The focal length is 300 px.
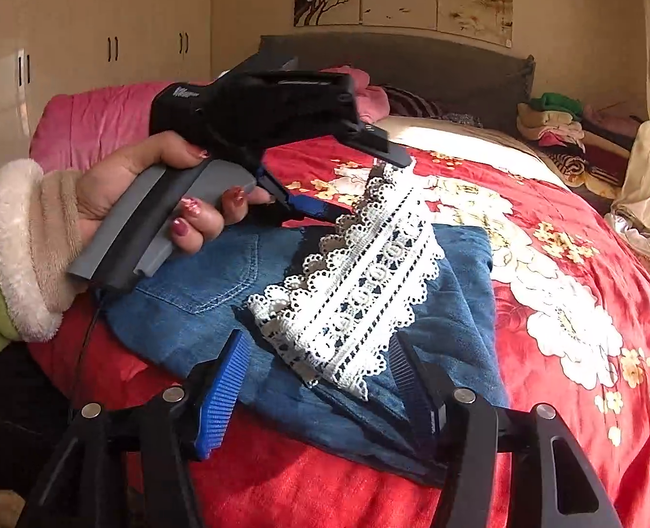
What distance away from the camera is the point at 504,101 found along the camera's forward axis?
1539mm

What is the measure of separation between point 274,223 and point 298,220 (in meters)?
0.02

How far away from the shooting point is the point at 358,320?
0.17m

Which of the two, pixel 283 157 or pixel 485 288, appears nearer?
pixel 485 288

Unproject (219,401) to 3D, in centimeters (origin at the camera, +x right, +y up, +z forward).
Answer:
(-3.2, -4.2, 8.0)

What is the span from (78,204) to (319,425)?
0.19 meters

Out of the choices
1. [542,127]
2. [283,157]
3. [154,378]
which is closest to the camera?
[154,378]

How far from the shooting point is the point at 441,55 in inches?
62.93

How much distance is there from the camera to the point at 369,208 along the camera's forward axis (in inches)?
7.92

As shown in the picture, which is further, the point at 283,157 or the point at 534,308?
the point at 283,157

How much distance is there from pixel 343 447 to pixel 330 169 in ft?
1.35

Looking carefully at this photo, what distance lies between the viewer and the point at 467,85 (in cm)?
159.6

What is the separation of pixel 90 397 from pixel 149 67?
280.5cm

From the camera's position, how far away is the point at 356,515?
108mm

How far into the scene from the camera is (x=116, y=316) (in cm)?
17.2

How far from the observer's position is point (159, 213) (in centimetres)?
14.7

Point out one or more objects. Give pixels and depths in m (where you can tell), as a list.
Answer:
- pants [206, 303]: 0.194 m
- red floral bedspread [606, 448]

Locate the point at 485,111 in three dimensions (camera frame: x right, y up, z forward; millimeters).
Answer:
(1109, 1041, 1615)
